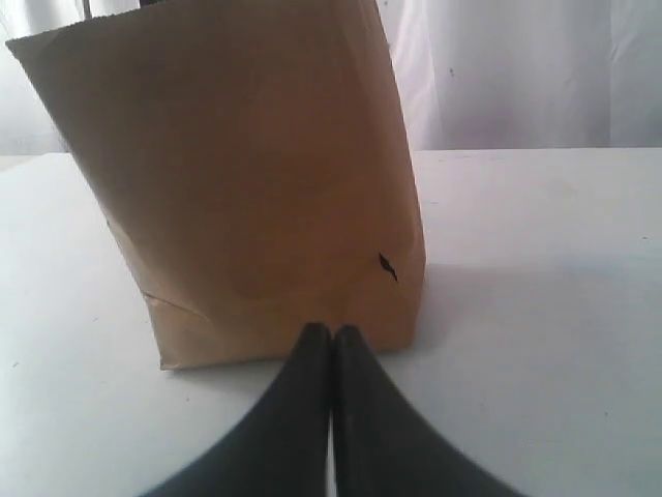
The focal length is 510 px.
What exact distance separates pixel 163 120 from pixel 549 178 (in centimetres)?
45.6

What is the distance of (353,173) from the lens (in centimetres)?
31.4

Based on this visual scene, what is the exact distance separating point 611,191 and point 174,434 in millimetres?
473

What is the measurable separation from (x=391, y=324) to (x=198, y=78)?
21.2 cm

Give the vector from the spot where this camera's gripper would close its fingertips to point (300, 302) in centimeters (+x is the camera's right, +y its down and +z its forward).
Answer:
(-2.0, 2.2, 24.7)

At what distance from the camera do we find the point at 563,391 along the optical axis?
31.7 centimetres

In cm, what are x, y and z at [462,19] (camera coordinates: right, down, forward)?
(19.1, -29.7, 73.3)

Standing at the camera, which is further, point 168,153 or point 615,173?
point 615,173

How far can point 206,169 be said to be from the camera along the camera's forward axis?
313 mm

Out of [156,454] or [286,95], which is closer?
[286,95]

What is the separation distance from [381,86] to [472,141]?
21.36 inches

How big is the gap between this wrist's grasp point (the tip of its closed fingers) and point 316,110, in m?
0.200

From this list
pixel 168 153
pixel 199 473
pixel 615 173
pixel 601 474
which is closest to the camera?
pixel 199 473

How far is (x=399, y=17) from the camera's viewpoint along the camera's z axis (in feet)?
2.567

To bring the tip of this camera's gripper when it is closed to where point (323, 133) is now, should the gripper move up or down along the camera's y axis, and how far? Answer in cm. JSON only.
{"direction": "up", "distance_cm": 8.7}

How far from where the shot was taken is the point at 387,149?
32.4 centimetres

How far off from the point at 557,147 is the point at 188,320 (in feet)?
2.019

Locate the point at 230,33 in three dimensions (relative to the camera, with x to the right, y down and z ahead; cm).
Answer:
(-5.3, -10.3, 27.4)

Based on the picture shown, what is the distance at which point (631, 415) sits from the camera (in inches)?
11.52

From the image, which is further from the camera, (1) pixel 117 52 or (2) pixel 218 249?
(2) pixel 218 249

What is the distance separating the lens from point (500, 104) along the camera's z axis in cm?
77.1

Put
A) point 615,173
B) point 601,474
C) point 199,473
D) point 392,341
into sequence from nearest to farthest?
1. point 199,473
2. point 601,474
3. point 392,341
4. point 615,173

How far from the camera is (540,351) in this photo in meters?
0.348

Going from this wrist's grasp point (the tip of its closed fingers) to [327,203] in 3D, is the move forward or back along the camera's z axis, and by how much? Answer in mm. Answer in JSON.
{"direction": "forward", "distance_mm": 203}

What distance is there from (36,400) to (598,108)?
747 mm

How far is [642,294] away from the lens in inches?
14.95

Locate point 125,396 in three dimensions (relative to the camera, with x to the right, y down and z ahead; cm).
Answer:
(-16.3, 13.5, 41.1)
